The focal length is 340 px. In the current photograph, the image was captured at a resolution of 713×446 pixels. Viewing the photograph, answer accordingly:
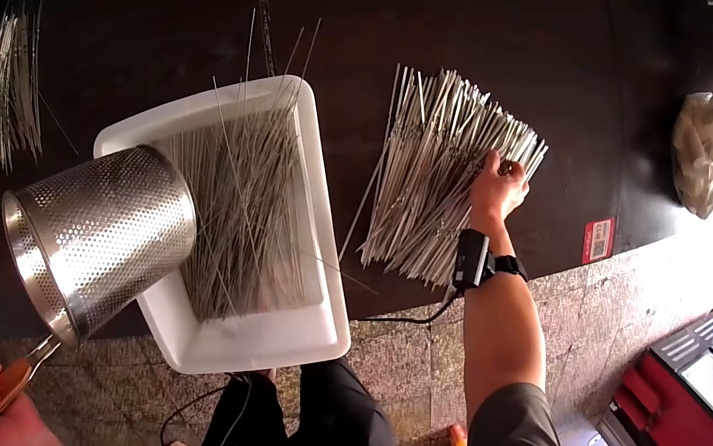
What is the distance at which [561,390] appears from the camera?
1.481 meters

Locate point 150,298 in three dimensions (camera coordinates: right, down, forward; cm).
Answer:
(-31.2, 10.6, 43.2)

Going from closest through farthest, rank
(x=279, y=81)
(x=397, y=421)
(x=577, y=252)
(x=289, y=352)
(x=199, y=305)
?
(x=279, y=81)
(x=289, y=352)
(x=199, y=305)
(x=577, y=252)
(x=397, y=421)

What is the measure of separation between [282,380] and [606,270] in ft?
4.980

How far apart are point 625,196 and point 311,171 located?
0.711m

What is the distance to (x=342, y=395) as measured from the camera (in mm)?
578

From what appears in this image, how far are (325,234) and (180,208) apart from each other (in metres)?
0.196

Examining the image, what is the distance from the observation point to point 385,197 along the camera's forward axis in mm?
553

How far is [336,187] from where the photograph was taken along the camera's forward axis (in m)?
0.559

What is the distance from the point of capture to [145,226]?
25.1cm

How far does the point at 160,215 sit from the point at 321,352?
1.098ft

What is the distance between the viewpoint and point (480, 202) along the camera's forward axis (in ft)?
1.529

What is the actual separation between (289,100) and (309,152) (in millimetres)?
69

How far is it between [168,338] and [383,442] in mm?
400

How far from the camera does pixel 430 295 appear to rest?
615 millimetres

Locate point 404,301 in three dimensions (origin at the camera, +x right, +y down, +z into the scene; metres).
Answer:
(0.089, 0.145, 0.615)

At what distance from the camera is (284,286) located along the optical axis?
0.576 metres

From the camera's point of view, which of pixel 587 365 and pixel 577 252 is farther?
pixel 587 365

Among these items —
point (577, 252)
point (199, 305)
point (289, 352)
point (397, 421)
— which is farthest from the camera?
point (397, 421)

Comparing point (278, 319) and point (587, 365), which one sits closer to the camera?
point (278, 319)

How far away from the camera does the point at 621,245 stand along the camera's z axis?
64.5cm

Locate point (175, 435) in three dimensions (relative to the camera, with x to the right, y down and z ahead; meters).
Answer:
(-0.901, 1.009, 1.230)
